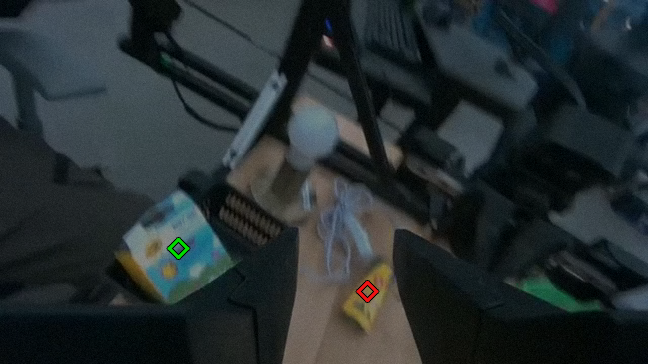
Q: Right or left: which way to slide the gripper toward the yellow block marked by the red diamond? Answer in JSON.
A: {"result": "right"}
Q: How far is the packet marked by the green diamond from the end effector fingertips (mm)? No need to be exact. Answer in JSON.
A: {"result_mm": 221}
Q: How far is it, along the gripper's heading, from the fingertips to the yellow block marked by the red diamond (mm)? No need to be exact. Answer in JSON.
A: {"result_mm": 227}
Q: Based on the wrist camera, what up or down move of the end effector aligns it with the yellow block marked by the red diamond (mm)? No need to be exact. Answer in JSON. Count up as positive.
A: {"up_mm": -203}
